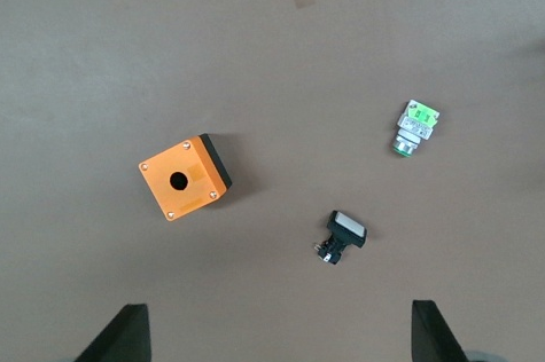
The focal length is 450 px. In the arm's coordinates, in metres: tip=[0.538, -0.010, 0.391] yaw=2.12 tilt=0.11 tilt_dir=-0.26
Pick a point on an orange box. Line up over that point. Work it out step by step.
Orange box: pixel (184, 176)
Going straight down, the gripper lands at: (328, 142)
Gap right in the picture ≈ -0.168 m
Gap up in the picture ≈ -0.032 m
Picture right, in the arm's axes = (cos(yaw), sin(yaw)) = (cos(2.12), sin(2.12)) = (-0.522, 0.853)
Picture up, in the arm's axes = (-sin(yaw), cos(yaw)) = (-0.853, -0.522)
Move = gap right × picture right + gap up × picture up = -0.168 × (-0.522, 0.853) + (-0.032) × (-0.853, -0.522) = (0.115, -0.127) m
Target = tip + move = (0.538, -0.010) + (0.115, -0.127) = (0.653, -0.137) m
Distance to move = √(0.115² + (-0.127)²) = 0.171 m
Lined up to begin with (within 0.02 m)? 0.171 ≥ 0.02, so no
